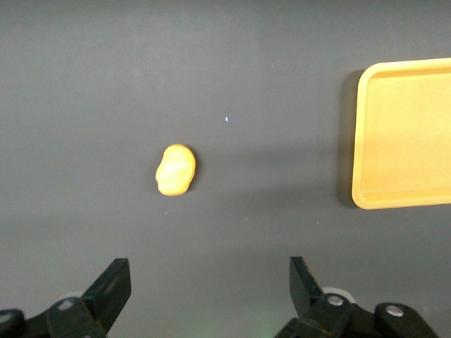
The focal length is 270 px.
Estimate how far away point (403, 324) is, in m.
0.090
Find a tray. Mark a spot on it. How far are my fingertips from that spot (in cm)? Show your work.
Where the fingertips would meet: pixel (210, 275), depth ≈ 16.4 cm
Tray: pixel (403, 122), depth ≈ 50.3 cm
Ahead = object depth − fingertip depth = 50.3 − 16.4 = 33.9 cm
Right of the fingertips ≈ 33.7 cm
Down from the fingertips ≈ -15.4 cm
Total distance = √(ahead² + right² + down²) = √(33.9² + 33.7² + (-15.4)²) = 50.2 cm
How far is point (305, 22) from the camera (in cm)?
45.7
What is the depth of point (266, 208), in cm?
54.9
